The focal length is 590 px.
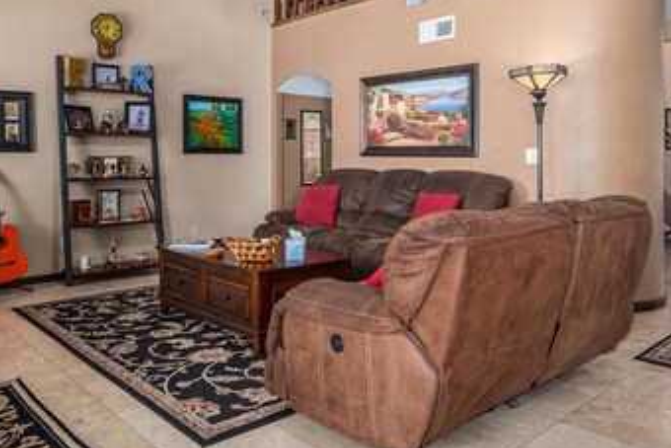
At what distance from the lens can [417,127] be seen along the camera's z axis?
5.43m

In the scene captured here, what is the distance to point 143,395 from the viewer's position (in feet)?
9.81

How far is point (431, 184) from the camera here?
5.00 meters

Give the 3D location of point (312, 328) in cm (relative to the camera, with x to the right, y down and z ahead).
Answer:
(-9, 40, 241)

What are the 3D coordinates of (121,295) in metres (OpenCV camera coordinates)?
(-1.75, 0.55, 4.98)

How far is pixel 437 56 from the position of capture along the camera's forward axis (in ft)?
17.0

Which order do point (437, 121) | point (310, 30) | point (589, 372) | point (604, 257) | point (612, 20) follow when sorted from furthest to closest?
point (310, 30)
point (437, 121)
point (612, 20)
point (589, 372)
point (604, 257)

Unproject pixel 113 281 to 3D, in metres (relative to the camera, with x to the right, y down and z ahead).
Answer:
(-2.03, 0.49, 5.56)

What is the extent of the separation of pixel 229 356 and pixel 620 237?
7.14ft

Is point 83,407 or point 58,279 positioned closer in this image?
point 83,407

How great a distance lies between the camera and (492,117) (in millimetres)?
4876

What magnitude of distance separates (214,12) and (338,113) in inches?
68.7

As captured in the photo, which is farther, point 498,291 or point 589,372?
point 589,372

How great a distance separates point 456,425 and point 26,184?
14.8ft

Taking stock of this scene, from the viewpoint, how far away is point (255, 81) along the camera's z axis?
6.66 metres

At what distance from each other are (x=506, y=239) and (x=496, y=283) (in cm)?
16

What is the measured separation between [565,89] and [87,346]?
12.3 feet

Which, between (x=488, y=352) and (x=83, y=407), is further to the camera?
(x=83, y=407)

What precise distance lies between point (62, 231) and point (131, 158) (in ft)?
3.00

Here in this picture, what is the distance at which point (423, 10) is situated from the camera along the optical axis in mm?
5235

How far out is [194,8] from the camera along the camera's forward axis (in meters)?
6.02

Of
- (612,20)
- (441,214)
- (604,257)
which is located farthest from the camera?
(612,20)

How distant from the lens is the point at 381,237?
15.7 feet
